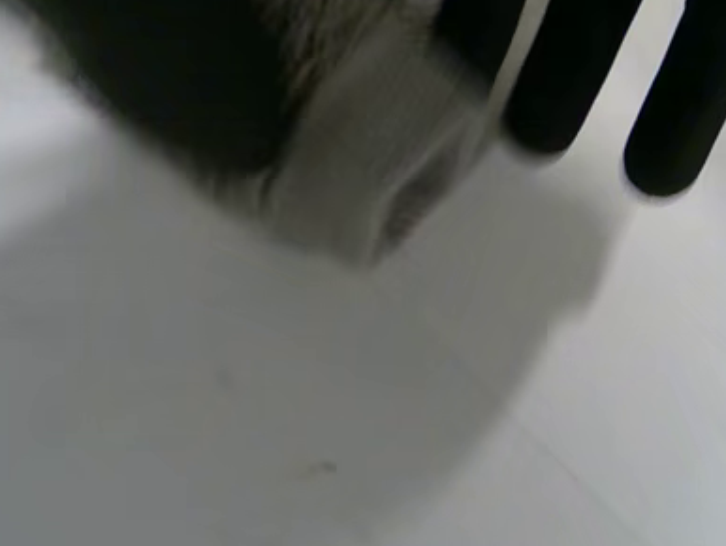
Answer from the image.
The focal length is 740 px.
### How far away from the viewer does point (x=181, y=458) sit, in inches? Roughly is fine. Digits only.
4

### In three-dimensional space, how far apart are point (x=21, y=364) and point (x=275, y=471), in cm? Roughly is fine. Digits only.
4

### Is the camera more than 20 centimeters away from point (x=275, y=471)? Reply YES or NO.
NO

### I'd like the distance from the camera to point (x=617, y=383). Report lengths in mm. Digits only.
149

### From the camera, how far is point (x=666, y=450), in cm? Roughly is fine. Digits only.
14

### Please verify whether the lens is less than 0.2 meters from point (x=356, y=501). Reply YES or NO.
YES

